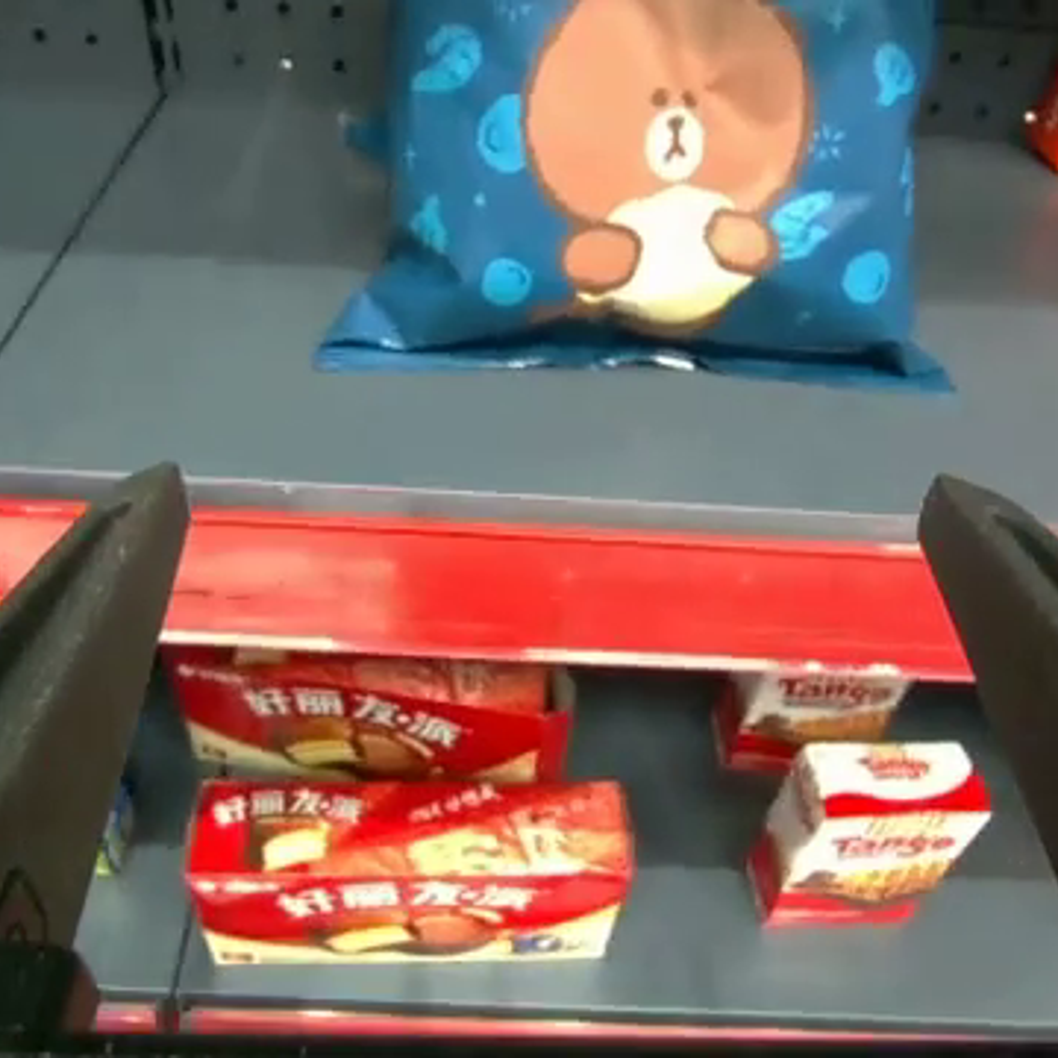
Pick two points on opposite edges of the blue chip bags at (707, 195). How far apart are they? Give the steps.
Actual span ≈ 18.4 cm
Edge pixels: (392, 195), (912, 195)
Apparent span = 912 − 392 = 520 px
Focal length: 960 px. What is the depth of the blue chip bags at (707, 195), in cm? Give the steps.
Distance = focal length × actual span / apparent span = 960 × 18.4 / 520 = 34.0 cm
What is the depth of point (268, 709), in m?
0.617
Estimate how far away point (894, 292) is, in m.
0.343
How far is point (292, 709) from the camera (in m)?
0.615
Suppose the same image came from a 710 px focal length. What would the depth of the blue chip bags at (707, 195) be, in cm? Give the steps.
Distance = focal length × actual span / apparent span = 710 × 18.4 / 520 = 25.1 cm
